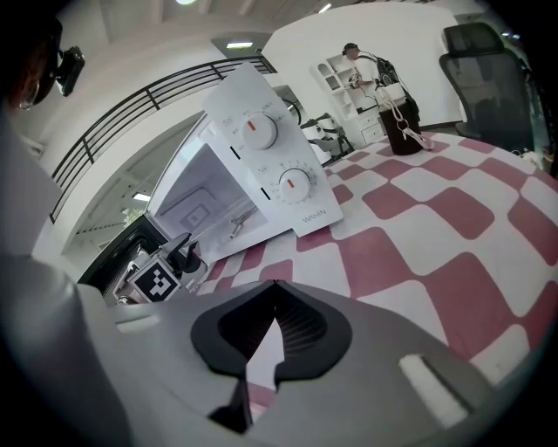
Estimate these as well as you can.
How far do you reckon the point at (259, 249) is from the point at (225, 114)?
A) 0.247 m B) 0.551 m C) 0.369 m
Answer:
A) 0.247 m
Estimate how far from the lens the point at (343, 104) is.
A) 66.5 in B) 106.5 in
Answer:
A) 66.5 in
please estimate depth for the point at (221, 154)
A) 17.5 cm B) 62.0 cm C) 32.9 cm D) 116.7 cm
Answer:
A) 17.5 cm
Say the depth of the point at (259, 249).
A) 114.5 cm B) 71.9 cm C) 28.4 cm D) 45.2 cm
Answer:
C) 28.4 cm
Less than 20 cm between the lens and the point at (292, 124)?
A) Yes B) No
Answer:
A) Yes
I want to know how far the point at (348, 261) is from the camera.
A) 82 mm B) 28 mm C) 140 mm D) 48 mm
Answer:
C) 140 mm
